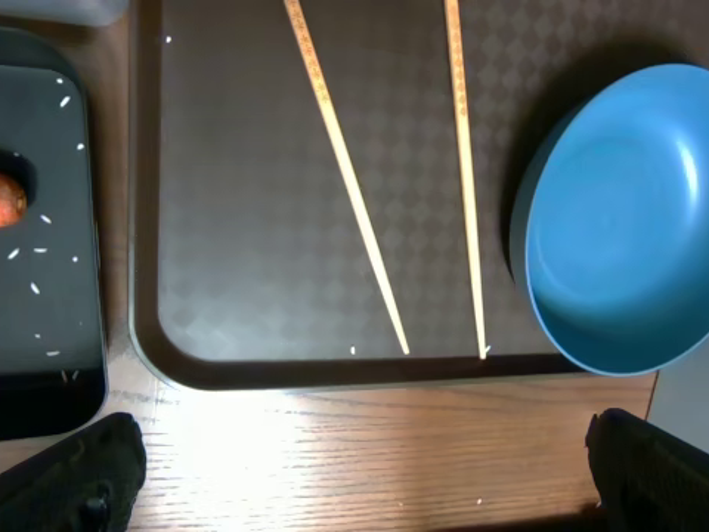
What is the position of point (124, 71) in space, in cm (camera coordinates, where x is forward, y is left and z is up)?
(24.5, 11.7, 9.9)

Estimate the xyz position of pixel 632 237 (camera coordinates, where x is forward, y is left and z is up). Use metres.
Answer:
(0.357, -0.210, 0.022)

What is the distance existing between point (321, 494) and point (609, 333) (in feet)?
0.792

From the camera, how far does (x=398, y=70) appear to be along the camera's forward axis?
11.05 inches

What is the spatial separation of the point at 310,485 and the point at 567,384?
0.214m

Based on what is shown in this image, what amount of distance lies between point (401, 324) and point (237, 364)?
10.8 centimetres

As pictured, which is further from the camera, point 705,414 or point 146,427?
point 705,414

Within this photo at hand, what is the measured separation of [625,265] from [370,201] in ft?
0.695

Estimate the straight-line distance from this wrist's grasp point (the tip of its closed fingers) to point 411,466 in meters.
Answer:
0.285

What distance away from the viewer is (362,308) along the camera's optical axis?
12.15 inches

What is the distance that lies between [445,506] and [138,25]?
37.8 centimetres

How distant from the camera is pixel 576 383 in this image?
38.1 cm

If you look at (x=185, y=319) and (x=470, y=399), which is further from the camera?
(x=470, y=399)

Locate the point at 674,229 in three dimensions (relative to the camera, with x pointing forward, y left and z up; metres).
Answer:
(0.360, -0.245, 0.028)

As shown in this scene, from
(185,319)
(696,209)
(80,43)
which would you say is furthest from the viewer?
(696,209)

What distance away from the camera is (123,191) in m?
0.258

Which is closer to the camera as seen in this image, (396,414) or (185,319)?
(185,319)

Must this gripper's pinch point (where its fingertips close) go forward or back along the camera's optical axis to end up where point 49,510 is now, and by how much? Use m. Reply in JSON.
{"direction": "back", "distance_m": 0.023}

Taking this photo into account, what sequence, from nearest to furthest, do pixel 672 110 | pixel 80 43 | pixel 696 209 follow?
1. pixel 80 43
2. pixel 672 110
3. pixel 696 209

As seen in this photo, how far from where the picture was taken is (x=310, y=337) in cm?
30.4

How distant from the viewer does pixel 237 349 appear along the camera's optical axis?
0.292m

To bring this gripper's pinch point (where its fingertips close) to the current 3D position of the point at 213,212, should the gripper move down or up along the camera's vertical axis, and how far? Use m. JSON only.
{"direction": "up", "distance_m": 0.064}

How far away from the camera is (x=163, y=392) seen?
28.9 centimetres

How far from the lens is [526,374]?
349 millimetres

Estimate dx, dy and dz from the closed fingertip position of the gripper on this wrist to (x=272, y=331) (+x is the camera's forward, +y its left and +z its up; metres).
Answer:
(0.201, 0.051, -0.006)

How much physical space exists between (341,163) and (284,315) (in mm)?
98

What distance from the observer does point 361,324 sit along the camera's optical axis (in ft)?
1.020
